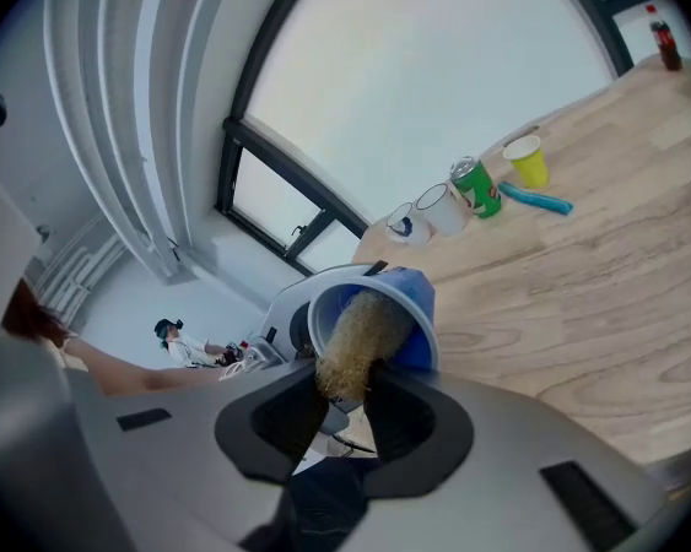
> Estimate how far from the lens the spot at pixel (x=219, y=298) is.
~2.20 m.
> Quick sanity check: the spot at pixel (x=242, y=214) more than 0.66 m out from the camera? True or false?
True.
> what's the real distance the spot at pixel (x=241, y=286) to the spot at pixel (x=242, y=214)
~0.95 m.
> distance from camera to the spot at pixel (x=401, y=173)?
~0.87 m.
> Say how much deeper the spot at pixel (x=241, y=286) sits than the spot at pixel (x=341, y=207).
~1.01 m.
> How far does the camera sit from the spot at pixel (x=214, y=333)?
~2.09 m.
